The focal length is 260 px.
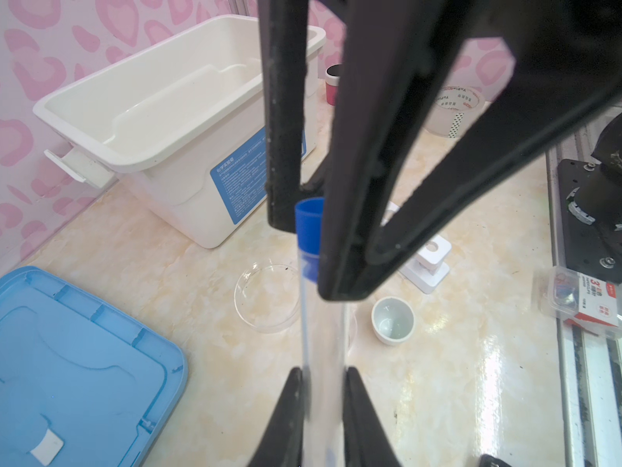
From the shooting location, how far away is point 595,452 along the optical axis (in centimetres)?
21.7

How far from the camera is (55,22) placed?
41.0 cm

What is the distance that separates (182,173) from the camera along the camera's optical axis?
28.1 cm

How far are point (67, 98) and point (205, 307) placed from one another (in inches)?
12.01

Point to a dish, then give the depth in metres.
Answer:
(268, 297), 0.337 metres

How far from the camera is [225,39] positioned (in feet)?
1.547

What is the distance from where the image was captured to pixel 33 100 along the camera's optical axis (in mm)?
412

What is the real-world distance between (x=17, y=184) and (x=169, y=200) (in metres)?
0.325

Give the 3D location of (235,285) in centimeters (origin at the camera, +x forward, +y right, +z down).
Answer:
(35.2, -9.9, 6.5)

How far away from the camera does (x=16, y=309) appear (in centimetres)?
36.5

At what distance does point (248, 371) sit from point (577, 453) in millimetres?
310

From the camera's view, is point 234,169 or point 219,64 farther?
point 219,64

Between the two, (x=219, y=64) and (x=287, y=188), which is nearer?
(x=287, y=188)

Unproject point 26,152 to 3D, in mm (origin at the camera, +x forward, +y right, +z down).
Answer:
(419, -438, -117)

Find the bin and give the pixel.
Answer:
(184, 121)

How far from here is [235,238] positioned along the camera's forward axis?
397mm

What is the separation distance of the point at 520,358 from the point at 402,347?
0.391ft

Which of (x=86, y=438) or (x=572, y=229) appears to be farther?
(x=572, y=229)

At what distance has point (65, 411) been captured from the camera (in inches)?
11.21

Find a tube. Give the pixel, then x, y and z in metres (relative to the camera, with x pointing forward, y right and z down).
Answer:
[322,343], at (0.075, 0.003, 0.030)
